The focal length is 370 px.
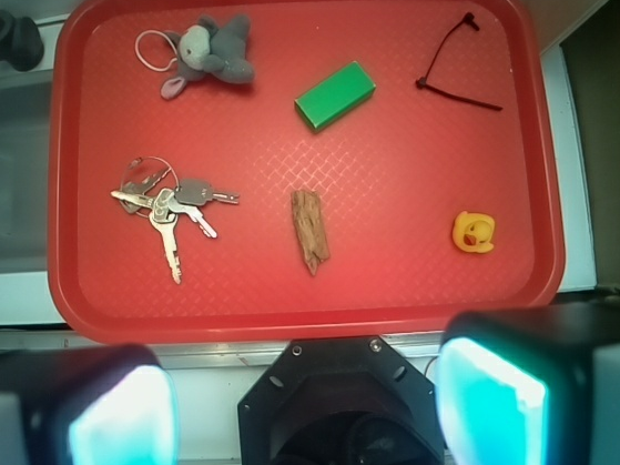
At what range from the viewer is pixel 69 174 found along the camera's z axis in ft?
0.944

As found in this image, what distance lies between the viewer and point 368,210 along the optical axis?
0.975ft

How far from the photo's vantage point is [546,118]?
298 mm

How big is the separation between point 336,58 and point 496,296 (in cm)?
23.9

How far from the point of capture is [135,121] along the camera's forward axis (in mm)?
299

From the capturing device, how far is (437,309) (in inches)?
11.32

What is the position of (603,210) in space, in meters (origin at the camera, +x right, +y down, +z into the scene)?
(0.250, -0.019, 0.294)

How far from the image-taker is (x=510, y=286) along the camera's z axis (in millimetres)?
295

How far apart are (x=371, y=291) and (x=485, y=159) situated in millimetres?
148

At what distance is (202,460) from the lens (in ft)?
0.908

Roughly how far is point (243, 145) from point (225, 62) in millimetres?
64

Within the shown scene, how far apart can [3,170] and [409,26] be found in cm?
38.2

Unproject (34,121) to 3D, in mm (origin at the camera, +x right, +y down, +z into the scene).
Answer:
(-246, -100, 311)

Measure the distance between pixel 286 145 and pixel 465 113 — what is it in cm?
15.5

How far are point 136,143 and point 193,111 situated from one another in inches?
2.11

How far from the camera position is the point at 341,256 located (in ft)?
0.961

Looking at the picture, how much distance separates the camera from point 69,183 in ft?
0.941

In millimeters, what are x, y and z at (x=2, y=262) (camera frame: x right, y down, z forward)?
(-266, 26, 297)
